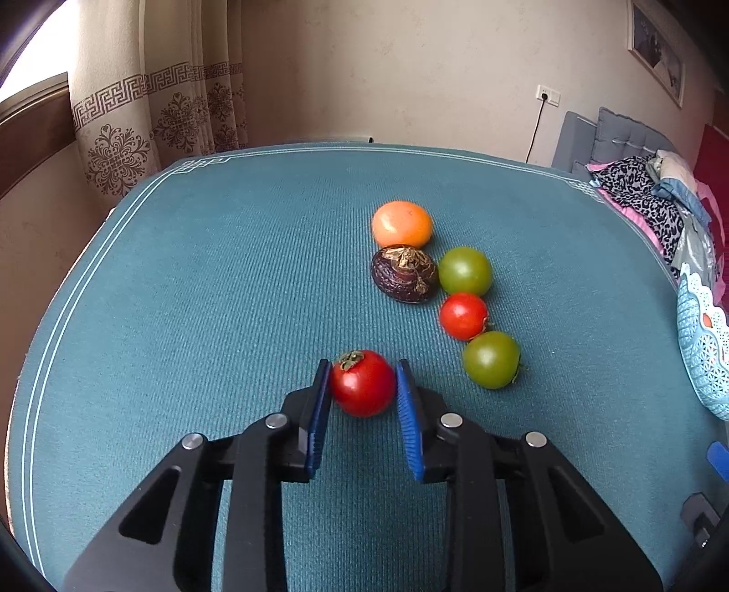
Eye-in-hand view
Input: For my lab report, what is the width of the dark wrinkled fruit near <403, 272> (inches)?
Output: 1.7 inches, roughly.
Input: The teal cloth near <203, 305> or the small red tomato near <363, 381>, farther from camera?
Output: The teal cloth is farther.
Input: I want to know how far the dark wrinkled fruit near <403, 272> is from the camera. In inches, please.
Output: It's about 6.3 inches away.
